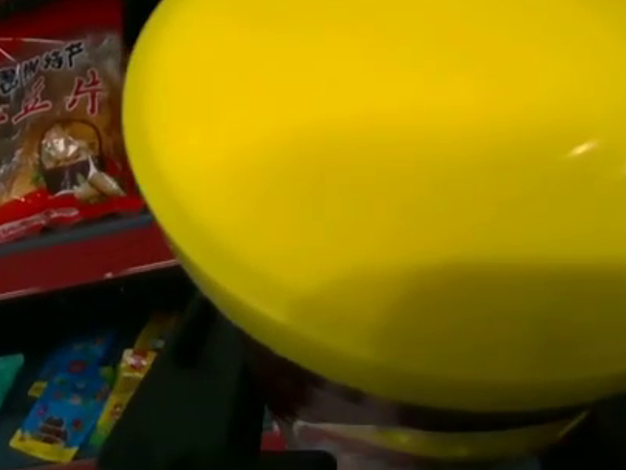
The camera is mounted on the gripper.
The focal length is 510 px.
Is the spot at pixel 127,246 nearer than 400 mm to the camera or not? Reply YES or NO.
NO.

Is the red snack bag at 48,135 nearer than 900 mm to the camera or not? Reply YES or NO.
YES.

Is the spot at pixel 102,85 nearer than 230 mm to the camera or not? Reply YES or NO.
NO.

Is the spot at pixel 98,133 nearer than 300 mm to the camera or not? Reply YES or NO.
NO.

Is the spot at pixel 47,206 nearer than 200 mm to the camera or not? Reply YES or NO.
NO.

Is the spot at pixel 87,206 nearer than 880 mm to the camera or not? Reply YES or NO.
YES.

